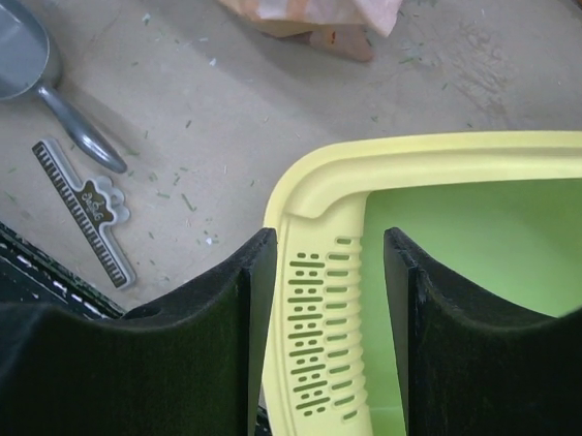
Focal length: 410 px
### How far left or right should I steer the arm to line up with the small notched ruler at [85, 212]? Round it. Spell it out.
nine inches left

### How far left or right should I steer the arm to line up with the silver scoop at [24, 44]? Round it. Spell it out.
eleven inches left

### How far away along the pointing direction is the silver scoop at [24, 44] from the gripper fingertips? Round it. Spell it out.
nine inches

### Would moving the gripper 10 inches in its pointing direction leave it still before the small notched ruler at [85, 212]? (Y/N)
N

